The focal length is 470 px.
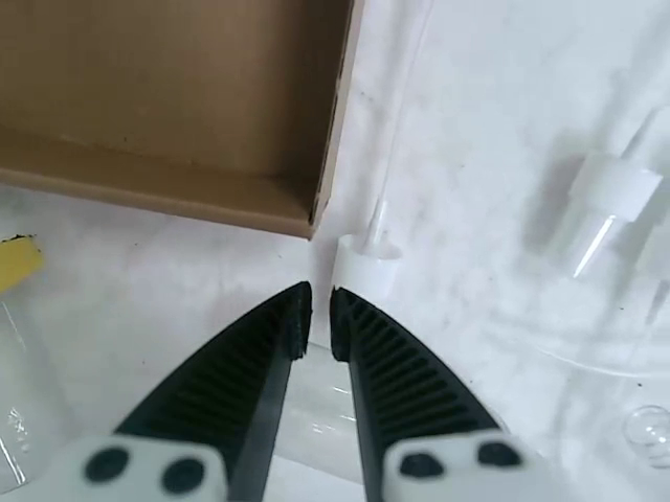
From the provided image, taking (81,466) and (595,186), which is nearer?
(81,466)

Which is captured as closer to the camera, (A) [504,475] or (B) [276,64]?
(A) [504,475]

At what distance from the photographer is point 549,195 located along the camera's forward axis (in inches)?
6.56

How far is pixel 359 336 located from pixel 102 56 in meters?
0.129

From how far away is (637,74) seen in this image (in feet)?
0.511

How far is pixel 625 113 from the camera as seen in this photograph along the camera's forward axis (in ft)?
0.520

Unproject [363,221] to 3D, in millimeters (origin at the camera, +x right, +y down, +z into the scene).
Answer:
(7, -11, 174)

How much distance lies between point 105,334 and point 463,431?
16.1 centimetres

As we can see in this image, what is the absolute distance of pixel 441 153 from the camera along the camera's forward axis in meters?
0.166

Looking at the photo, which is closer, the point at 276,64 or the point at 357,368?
the point at 357,368

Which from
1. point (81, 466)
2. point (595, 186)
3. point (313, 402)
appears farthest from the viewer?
point (313, 402)

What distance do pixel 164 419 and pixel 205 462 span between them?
16mm

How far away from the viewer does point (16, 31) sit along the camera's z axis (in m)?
0.160

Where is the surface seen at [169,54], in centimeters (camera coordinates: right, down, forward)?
(-5.9, -6.6, 15.9)

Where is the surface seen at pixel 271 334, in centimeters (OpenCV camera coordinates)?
(-1.8, 2.0, 11.7)

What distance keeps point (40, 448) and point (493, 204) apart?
220 millimetres

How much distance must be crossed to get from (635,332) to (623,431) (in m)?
0.043

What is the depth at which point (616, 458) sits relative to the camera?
0.634 ft

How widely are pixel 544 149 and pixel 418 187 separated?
0.045 m

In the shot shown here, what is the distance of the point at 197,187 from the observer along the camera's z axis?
0.138 metres

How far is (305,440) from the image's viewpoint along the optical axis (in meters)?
0.203

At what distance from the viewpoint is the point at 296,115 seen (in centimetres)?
16.1

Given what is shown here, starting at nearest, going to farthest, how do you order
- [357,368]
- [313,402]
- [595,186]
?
[357,368] < [595,186] < [313,402]
